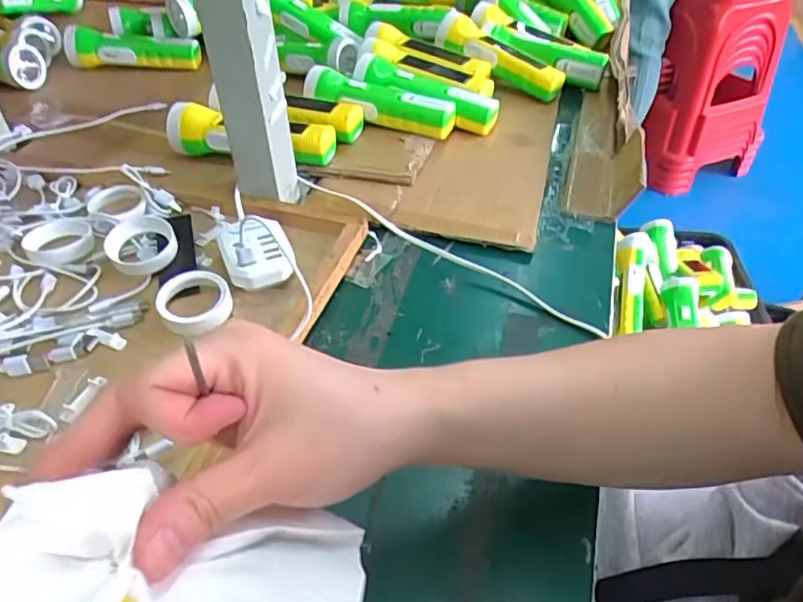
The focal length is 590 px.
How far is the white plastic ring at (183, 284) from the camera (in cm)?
44.2
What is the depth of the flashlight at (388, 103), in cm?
64.9
